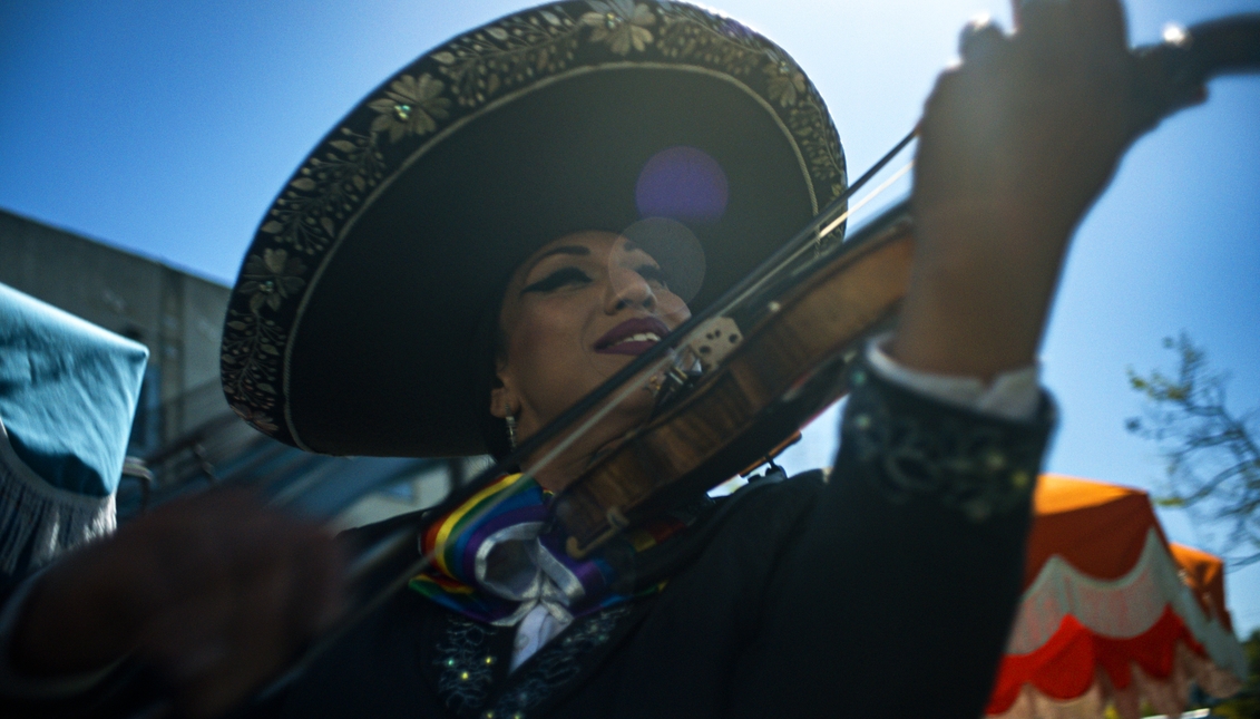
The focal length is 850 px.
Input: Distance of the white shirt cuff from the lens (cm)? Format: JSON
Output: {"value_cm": 37.9}
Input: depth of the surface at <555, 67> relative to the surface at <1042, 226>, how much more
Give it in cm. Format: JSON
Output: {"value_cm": 32.1}
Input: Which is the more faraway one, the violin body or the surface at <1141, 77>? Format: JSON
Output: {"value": "violin body"}
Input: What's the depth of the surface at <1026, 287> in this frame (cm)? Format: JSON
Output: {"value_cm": 37.1}
